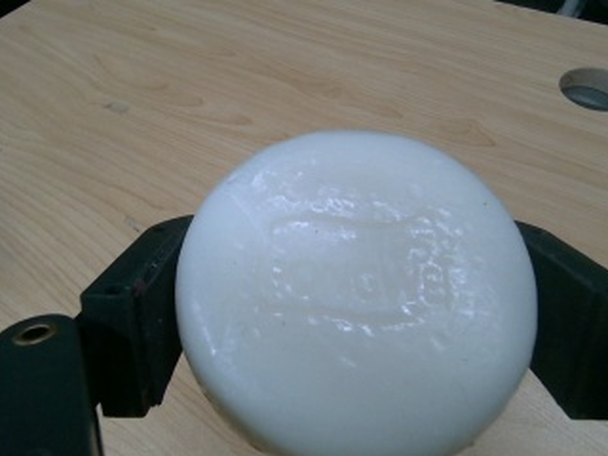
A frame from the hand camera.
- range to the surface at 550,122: 0.287 meters
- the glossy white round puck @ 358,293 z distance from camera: 0.069 meters
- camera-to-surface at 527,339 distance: 0.070 meters
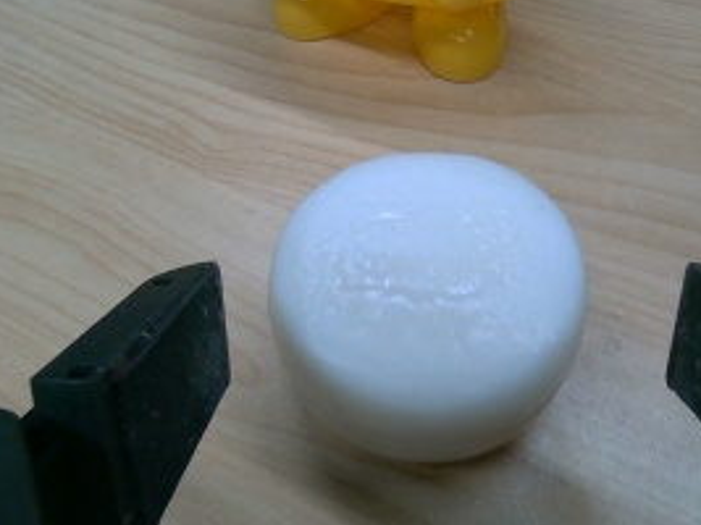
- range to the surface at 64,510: 0.067 meters
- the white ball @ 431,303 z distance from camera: 0.105 meters
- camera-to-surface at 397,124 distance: 0.184 meters
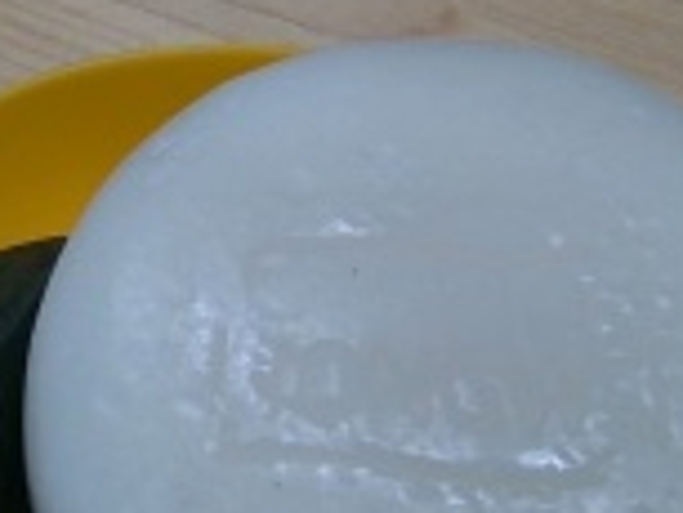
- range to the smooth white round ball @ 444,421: 0.068 meters
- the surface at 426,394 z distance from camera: 0.069 meters
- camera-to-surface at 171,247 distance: 0.075 meters
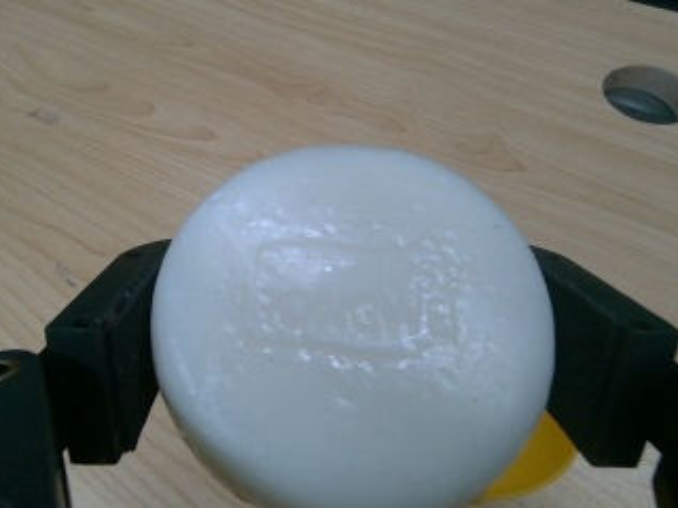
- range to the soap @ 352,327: 0.069 meters
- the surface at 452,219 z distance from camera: 0.079 meters
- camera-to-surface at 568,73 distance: 0.296 meters
